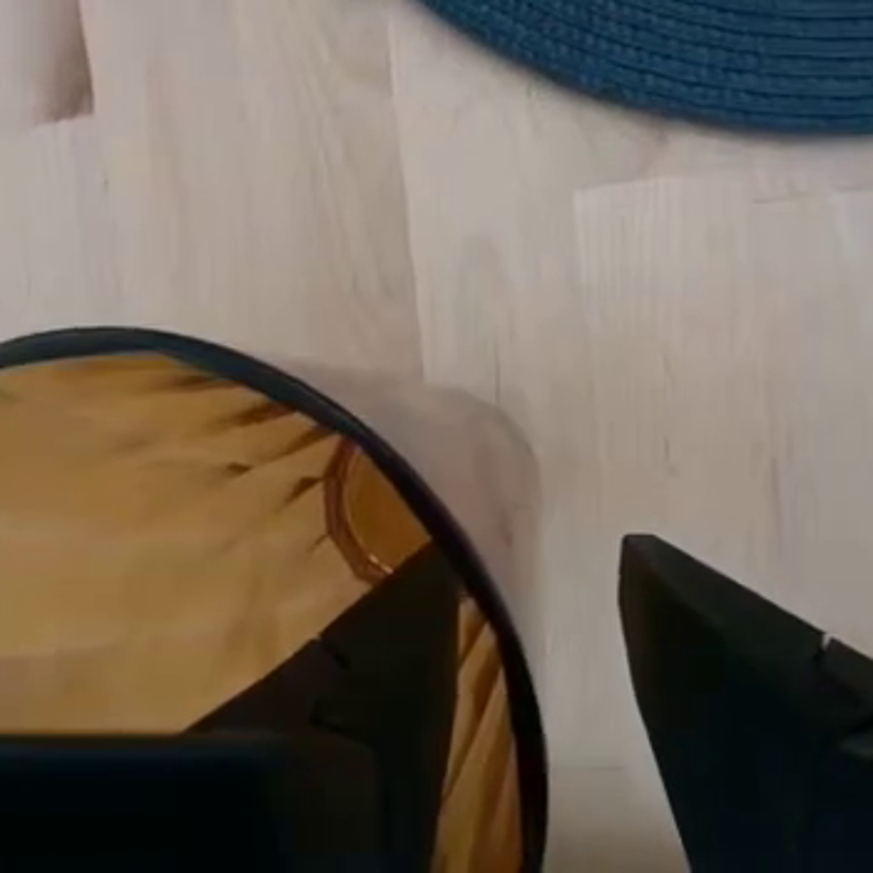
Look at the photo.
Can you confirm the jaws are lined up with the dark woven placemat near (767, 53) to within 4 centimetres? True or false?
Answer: false
